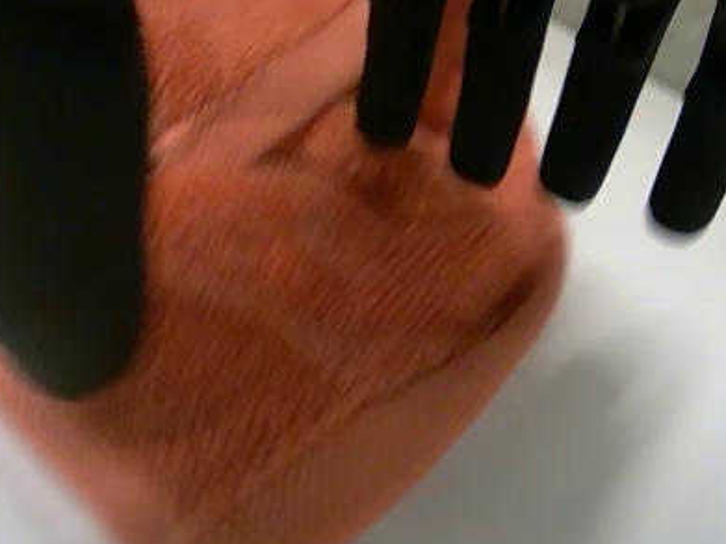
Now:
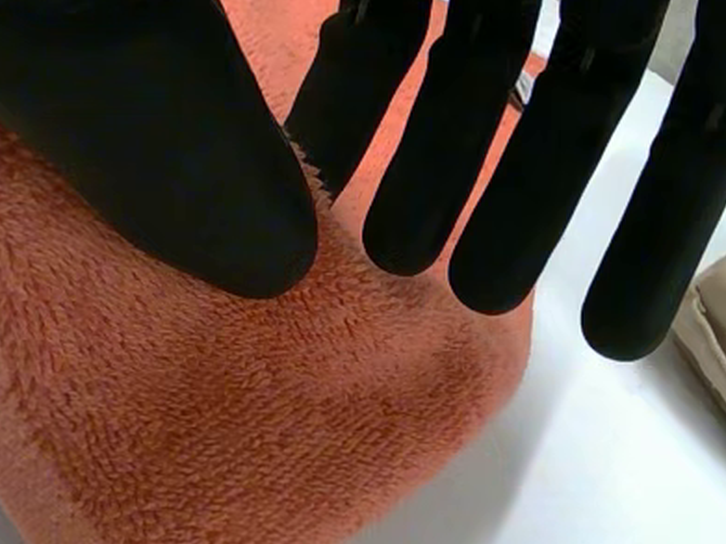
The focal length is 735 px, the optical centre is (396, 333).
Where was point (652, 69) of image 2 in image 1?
out of view
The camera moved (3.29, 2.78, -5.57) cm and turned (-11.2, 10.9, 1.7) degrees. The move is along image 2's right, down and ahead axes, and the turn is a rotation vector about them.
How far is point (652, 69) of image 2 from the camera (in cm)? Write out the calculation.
In image 1: out of view, so can't triangulate
Estimated depth ≈ 56.7 cm
